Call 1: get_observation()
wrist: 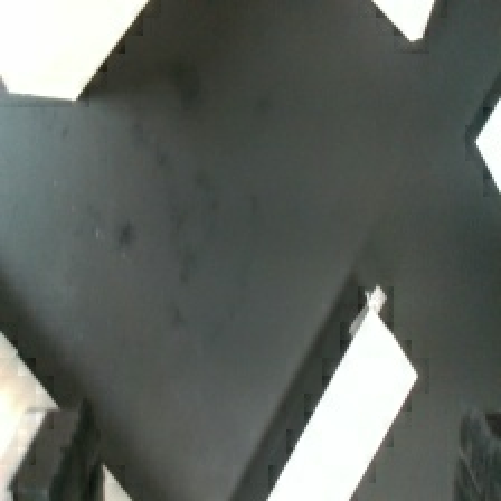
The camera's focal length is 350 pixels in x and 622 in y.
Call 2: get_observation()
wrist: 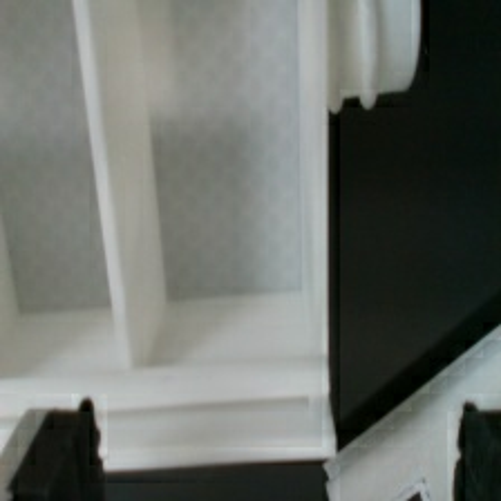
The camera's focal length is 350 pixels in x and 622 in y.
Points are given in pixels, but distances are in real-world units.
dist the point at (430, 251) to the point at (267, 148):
73 millimetres.
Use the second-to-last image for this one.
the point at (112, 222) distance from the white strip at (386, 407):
164 millimetres.
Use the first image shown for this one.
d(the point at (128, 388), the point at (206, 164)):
90 millimetres.
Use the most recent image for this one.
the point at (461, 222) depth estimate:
146 millimetres.
